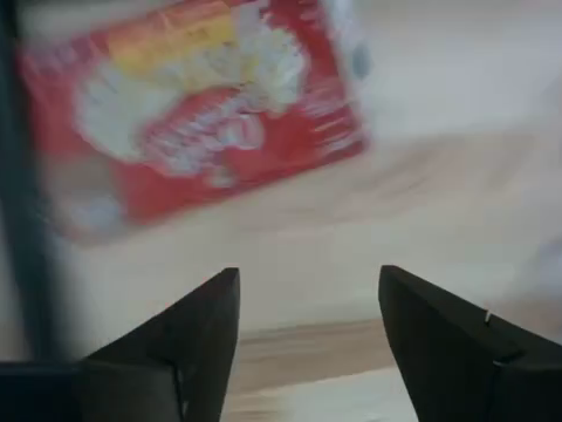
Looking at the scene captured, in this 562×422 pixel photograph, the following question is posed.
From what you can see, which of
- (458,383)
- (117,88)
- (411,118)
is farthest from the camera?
(411,118)

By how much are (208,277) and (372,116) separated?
0.422 ft

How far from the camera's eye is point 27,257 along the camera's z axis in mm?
190

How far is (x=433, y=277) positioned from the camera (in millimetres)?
219

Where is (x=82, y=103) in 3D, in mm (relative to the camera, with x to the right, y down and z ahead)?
(-100, -54, 190)

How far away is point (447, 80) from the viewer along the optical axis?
216mm

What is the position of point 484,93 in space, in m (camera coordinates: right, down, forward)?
(0.117, -0.068, 0.218)

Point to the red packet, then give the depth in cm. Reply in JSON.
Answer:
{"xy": [190, 111], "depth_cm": 19.2}

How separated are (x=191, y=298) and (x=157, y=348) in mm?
22

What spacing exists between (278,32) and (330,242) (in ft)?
0.377

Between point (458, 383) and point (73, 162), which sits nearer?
point (458, 383)

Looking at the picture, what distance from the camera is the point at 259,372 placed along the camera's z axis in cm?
21.5

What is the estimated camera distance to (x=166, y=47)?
0.629 ft

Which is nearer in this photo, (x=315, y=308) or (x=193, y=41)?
(x=193, y=41)

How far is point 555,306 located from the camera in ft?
0.736

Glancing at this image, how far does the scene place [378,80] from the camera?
8.39 inches

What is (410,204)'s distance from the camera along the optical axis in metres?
0.217

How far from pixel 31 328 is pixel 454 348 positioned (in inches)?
8.04
